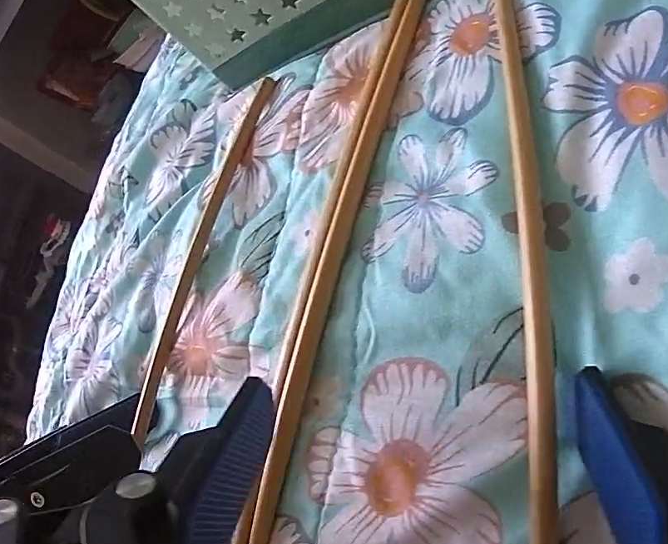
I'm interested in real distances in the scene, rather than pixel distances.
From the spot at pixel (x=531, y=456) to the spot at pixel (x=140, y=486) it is 81 millimeters.
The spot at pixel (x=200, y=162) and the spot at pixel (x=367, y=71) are 113 millimeters apart.
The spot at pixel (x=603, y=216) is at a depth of 111 millimeters.
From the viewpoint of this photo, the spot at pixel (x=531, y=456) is 103 millimeters away.
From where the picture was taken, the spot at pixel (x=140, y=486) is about 80 millimeters away.
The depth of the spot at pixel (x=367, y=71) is 199 millimeters.
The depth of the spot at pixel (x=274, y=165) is 219 millimeters.
